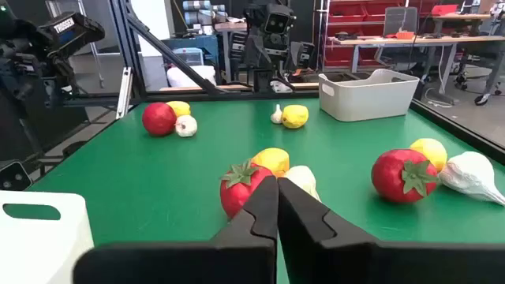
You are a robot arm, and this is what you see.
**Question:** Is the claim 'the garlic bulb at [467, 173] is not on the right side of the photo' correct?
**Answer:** no

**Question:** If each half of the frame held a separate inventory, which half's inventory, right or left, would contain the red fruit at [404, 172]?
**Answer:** right

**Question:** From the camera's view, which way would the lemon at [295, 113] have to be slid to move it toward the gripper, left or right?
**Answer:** left

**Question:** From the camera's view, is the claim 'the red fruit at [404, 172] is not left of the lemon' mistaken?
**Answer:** no

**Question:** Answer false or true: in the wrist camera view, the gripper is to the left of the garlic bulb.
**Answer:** true

